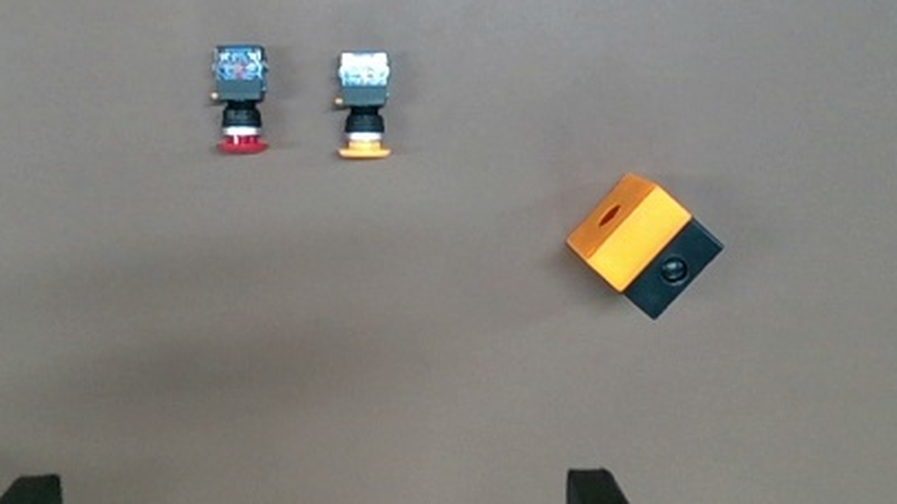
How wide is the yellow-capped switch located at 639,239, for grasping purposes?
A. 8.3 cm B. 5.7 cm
A.

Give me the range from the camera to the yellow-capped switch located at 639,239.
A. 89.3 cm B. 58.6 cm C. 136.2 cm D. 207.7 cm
B.

